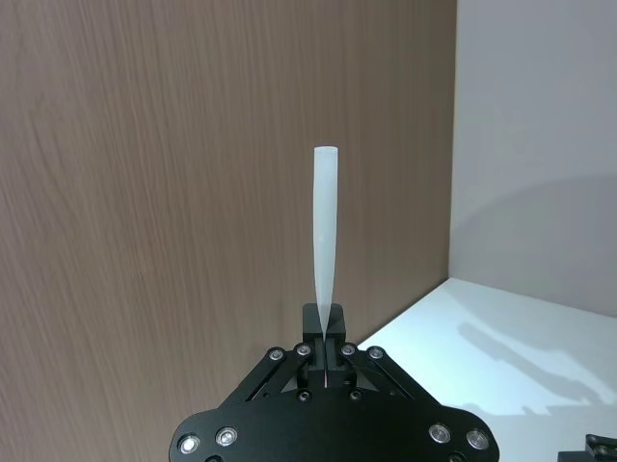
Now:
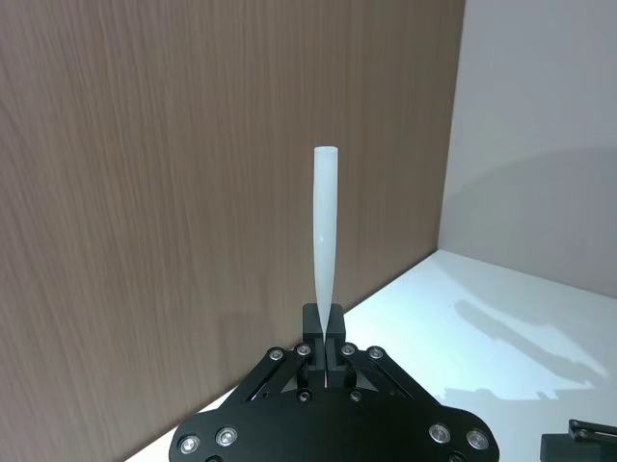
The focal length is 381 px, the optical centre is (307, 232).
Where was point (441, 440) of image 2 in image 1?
on the gripper
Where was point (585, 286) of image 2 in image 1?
[589, 307]
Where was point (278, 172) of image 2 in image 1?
[288, 218]
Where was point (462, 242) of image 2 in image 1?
[468, 268]
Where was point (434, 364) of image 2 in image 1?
[439, 385]
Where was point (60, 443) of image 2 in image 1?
out of view
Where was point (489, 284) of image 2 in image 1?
[495, 308]
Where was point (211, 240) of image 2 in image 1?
[232, 279]
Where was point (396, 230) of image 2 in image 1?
[402, 260]
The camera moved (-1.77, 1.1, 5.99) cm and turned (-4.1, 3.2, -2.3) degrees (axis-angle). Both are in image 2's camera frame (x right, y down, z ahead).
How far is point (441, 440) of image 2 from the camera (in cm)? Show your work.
In image 1: it moves with the camera, so can't triangulate
Depth by eye ≈ 12.1 cm
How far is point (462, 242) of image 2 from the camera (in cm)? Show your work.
In image 1: (468, 268)
Lens distortion: small
With the camera's turn undone = (468, 268) rotated by (4.1, -3.2, 2.3) degrees = (442, 246)
Disparity in x = 442 − 462 = -20 px
Pixels from centre = 442 − 307 = 135 px
Depth = (focal length × move right − pixels from centre × move ahead) ÷ disparity = (381 × (-1.77) − 135 × 5.99) ÷ (-20) = (-674.37 − 808.65) ÷ (-20) = -1483.02 ÷ (-20) = 74.2 cm
